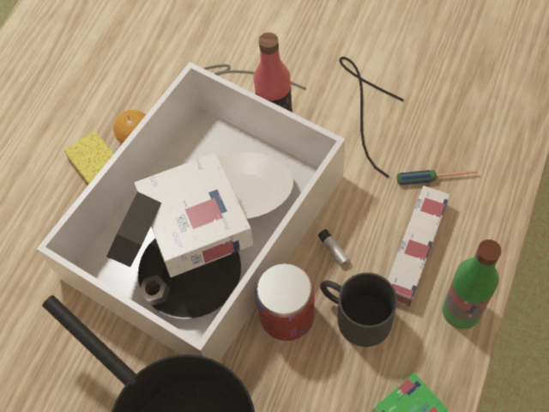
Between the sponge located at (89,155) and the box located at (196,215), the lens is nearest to the box.
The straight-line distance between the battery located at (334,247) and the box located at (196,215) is 0.8 feet.
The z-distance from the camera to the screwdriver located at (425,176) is 4.3 feet.
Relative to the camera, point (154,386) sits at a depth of 3.8 feet.
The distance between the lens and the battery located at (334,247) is 4.2 feet.
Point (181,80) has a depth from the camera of 4.3 feet.
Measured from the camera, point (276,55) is 4.0 feet away.
